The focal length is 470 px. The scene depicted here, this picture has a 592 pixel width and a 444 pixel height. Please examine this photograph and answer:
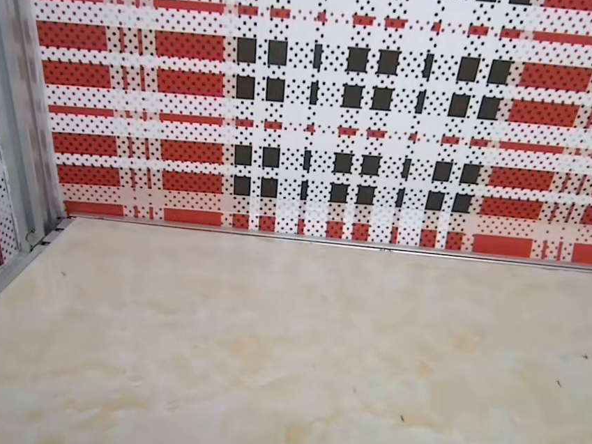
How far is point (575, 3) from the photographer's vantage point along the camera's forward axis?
1.488 ft

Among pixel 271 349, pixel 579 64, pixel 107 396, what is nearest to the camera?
pixel 107 396

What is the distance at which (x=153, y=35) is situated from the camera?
460mm

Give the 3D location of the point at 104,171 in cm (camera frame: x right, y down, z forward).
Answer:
(-21.5, -5.1, 51.8)

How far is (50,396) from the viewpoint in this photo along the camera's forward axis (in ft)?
0.942

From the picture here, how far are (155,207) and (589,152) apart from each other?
1.568 ft

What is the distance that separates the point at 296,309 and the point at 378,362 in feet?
0.264

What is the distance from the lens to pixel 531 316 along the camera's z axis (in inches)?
16.39

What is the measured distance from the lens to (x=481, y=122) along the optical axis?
0.501 meters

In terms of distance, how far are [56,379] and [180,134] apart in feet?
0.908

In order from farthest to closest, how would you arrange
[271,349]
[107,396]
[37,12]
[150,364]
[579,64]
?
[579,64] > [37,12] > [271,349] > [150,364] > [107,396]

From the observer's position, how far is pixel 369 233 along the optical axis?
55.7cm

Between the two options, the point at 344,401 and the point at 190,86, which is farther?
the point at 190,86

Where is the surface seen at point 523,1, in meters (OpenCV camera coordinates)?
(0.209, -0.190, 0.453)

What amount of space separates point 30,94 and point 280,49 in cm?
25.2

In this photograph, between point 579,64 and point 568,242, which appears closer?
point 579,64

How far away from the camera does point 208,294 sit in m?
0.398

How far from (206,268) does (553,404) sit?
0.959 feet

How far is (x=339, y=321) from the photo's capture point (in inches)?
15.14

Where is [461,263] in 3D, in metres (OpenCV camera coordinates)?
(0.168, 0.041, 0.486)

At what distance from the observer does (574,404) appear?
12.95 inches

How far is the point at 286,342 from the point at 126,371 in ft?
0.384

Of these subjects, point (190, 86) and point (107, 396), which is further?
point (190, 86)
